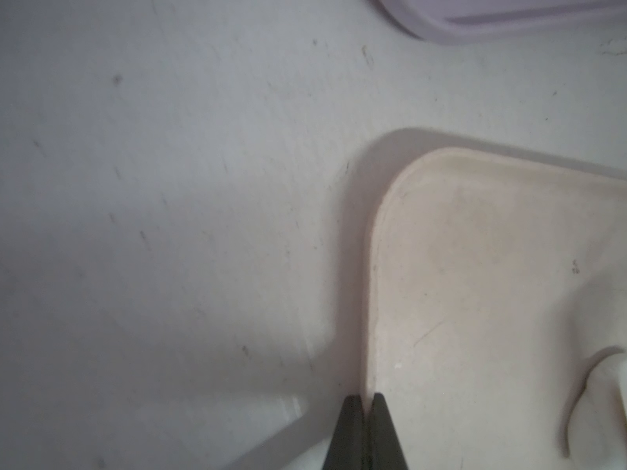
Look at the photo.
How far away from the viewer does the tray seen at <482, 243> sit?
10.6 cm.

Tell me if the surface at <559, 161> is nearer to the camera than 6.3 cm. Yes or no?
No.

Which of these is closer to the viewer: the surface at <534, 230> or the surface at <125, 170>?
The surface at <125, 170>.

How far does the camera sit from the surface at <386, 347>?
9.7 cm.

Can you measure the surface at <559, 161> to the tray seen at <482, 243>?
7.0 cm.

